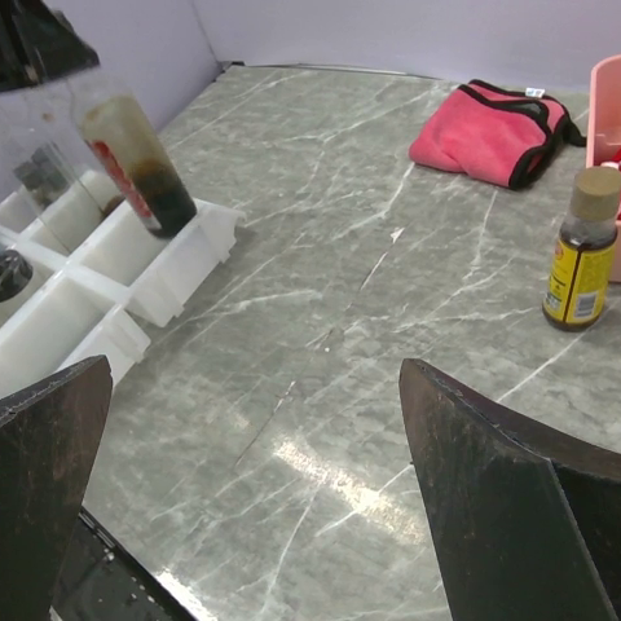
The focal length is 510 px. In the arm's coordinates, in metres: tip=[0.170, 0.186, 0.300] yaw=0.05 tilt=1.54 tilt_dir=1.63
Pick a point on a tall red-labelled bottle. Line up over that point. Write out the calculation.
Tall red-labelled bottle: pixel (111, 122)
Spot straight below the gripper: (399, 570)
Error right in the image ≈ -0.182 m
Error up in the image ≈ 0.348 m
Image right, in the arm's axes = (cos(yaw), sin(yaw)) = (cos(0.05), sin(0.05)) = (0.999, 0.050)
Image up, in the arm's axes = (-sin(yaw), cos(yaw)) = (-0.050, 0.999)
Move = error right * image right + error up * image up = -0.182 * (0.999, 0.050) + 0.348 * (-0.050, 0.999) = (-0.199, 0.339) m
Target = tip + move = (0.170, 0.186) + (-0.199, 0.339) = (-0.029, 0.525) m
Distance to move = sqrt((-0.199)^2 + 0.339^2) = 0.393 m
Already lined up (within 0.02 m)? 0.393 >= 0.02, so no
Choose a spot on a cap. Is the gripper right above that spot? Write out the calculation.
Cap: pixel (598, 186)
Spot straight below the gripper: (399, 570)
Error right in the image ≈ 0.180 m
Error up in the image ≈ 0.192 m
Image right, in the arm's axes = (cos(yaw), sin(yaw)) = (cos(0.05), sin(0.05)) = (0.999, 0.050)
Image up, in the arm's axes = (-sin(yaw), cos(yaw)) = (-0.050, 0.999)
Move = error right * image right + error up * image up = 0.180 * (0.999, 0.050) + 0.192 * (-0.050, 0.999) = (0.170, 0.201) m
Target = tip + move = (0.170, 0.186) + (0.170, 0.201) = (0.340, 0.387) m
Distance to move = sqrt(0.170^2 + 0.201^2) = 0.263 m
Lined up (within 0.02 m)? 0.263 >= 0.02, so no
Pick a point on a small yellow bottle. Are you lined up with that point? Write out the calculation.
Small yellow bottle: pixel (584, 258)
Spot straight below the gripper: (399, 570)
Error right in the image ≈ 0.173 m
Error up in the image ≈ 0.182 m
Image right, in the arm's axes = (cos(yaw), sin(yaw)) = (cos(0.05), sin(0.05)) = (0.999, 0.050)
Image up, in the arm's axes = (-sin(yaw), cos(yaw)) = (-0.050, 0.999)
Move = error right * image right + error up * image up = 0.173 * (0.999, 0.050) + 0.182 * (-0.050, 0.999) = (0.164, 0.190) m
Target = tip + move = (0.170, 0.186) + (0.164, 0.190) = (0.334, 0.376) m
Distance to move = sqrt(0.164^2 + 0.190^2) = 0.251 m
Lined up (within 0.02 m)? 0.251 >= 0.02, so no
